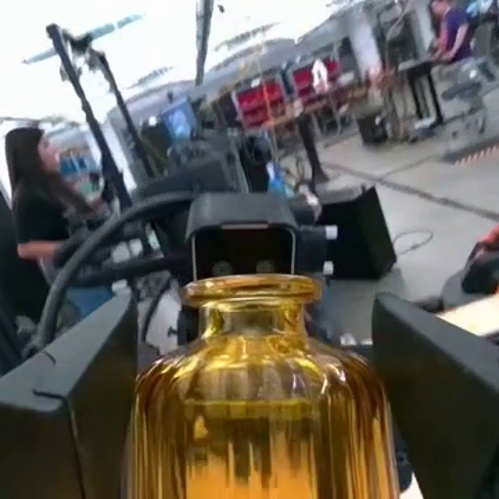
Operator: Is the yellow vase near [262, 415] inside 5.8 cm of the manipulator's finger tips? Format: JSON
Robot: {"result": true}
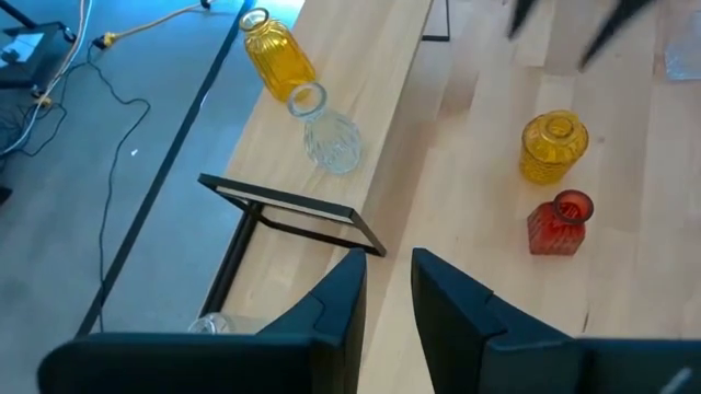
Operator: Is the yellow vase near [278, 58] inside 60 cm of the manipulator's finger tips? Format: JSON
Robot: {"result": true}
